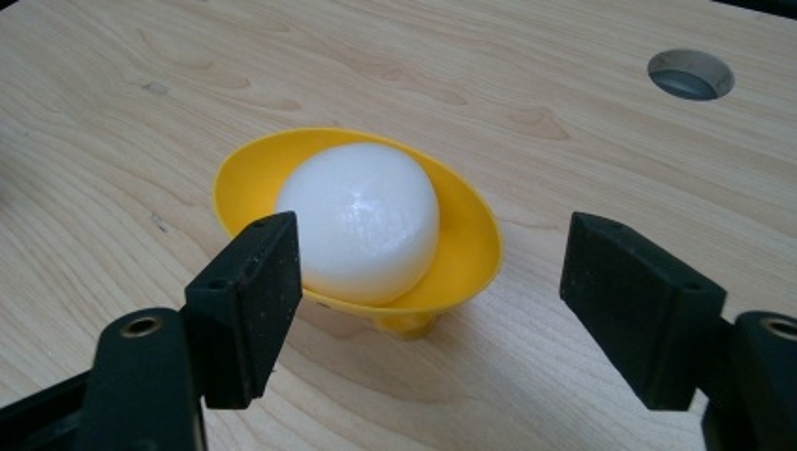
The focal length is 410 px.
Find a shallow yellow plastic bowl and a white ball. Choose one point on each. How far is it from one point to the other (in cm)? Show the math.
Shallow yellow plastic bowl: pixel (256, 170), depth ≈ 19.0 cm
White ball: pixel (358, 192), depth ≈ 15.6 cm
Difference across the image ≈ 5.2 cm
Depth difference = 19.0 - 15.6 = 3.4 cm
Total distance = sqrt(difference across the image^2 + depth difference^2) = sqrt(5.2^2 + 3.4^2) = 6.2 cm
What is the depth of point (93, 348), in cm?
20.2
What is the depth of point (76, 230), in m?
0.242
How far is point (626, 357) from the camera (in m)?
0.078
